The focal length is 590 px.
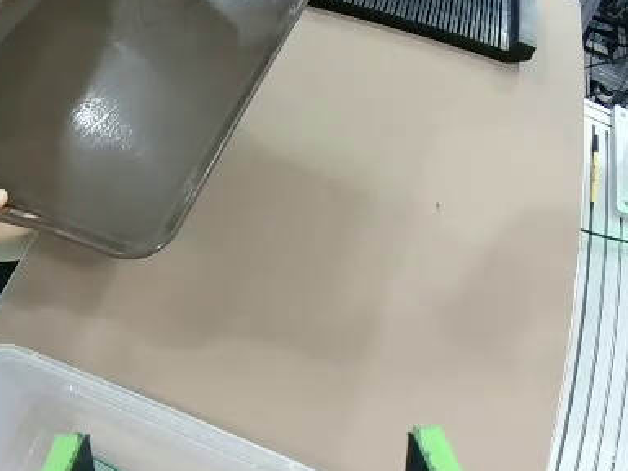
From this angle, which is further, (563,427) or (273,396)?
(563,427)

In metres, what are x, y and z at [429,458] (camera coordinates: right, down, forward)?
(0.027, 0.049, 0.124)

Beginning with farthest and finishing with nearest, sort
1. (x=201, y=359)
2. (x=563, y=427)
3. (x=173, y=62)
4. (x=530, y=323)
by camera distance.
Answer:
(x=563, y=427) > (x=530, y=323) > (x=201, y=359) > (x=173, y=62)

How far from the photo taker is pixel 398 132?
72.4 centimetres

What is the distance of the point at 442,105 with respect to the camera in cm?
75.8

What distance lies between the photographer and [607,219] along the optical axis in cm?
87.9

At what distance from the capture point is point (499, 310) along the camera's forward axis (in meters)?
0.623

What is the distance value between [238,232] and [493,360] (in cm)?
30.4

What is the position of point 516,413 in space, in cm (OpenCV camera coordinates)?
(21.2, 18.0, 56.7)

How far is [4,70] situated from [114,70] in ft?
0.373

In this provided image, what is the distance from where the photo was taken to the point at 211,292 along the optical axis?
1.934ft

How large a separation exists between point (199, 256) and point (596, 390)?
1.844 feet

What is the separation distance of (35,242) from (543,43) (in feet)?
2.589

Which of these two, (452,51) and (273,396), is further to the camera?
(452,51)

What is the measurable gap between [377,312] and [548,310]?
204 millimetres

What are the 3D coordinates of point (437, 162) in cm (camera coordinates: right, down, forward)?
(15.3, -9.0, 70.9)

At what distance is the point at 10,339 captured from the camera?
0.535m

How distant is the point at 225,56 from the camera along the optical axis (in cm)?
52.1

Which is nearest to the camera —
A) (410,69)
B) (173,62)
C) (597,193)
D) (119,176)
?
(119,176)

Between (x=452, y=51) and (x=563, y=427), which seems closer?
(x=563, y=427)

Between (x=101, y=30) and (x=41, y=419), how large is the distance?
0.386 m

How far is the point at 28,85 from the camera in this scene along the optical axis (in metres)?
0.486

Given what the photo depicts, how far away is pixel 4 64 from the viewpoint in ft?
1.630
